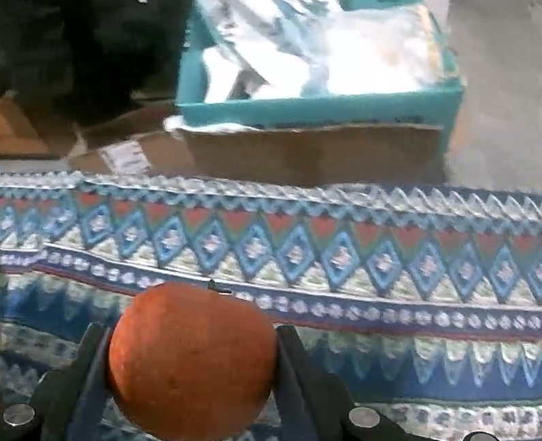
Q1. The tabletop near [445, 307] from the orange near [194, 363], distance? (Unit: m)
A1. Looks like 0.271m.

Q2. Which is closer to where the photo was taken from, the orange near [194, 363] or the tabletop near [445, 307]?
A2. The orange, it seems.

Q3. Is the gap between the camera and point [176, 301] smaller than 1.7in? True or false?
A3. false

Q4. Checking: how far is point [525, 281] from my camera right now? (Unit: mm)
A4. Roughly 305mm.

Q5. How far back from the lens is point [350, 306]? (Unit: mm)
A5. 320mm, roughly.

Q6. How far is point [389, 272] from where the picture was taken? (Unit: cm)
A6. Approximately 32.6cm.

